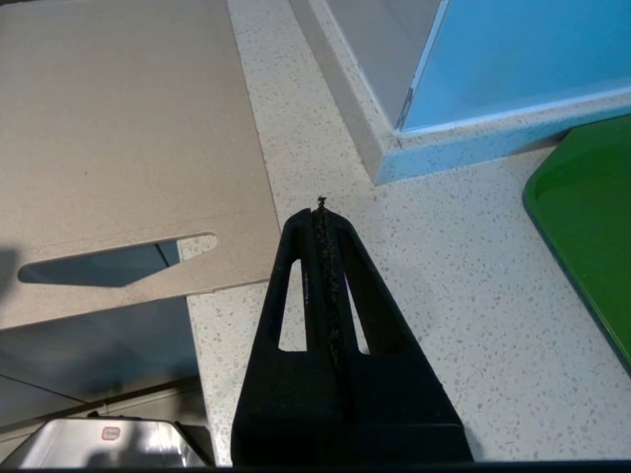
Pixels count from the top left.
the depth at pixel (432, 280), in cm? 33.1 cm
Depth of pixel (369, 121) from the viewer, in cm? 34.6 cm
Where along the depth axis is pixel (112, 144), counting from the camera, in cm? 36.1 cm
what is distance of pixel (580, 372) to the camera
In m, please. 0.309 m
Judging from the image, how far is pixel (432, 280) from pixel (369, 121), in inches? 5.3 in
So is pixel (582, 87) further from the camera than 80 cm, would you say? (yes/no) no
